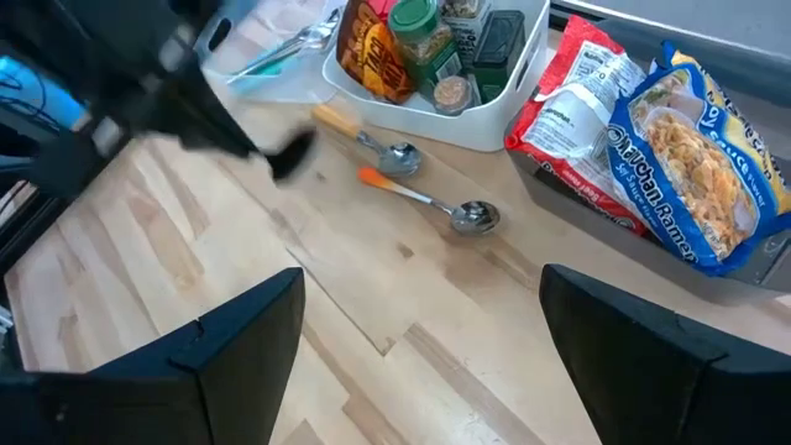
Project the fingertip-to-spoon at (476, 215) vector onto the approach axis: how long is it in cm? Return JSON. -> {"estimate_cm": 23.0}
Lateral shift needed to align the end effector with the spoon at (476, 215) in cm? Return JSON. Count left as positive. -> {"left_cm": -6.0}
